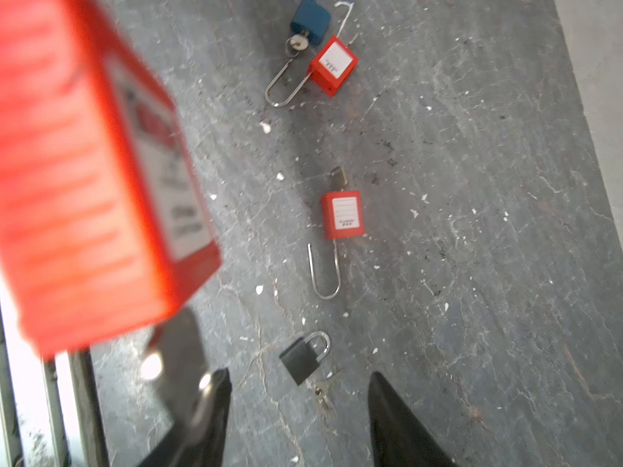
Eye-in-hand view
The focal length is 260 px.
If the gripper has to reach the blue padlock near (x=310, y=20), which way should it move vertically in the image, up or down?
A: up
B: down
A

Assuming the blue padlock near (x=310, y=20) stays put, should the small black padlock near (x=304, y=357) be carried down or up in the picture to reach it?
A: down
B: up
B

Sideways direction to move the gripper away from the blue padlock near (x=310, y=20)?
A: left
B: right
A

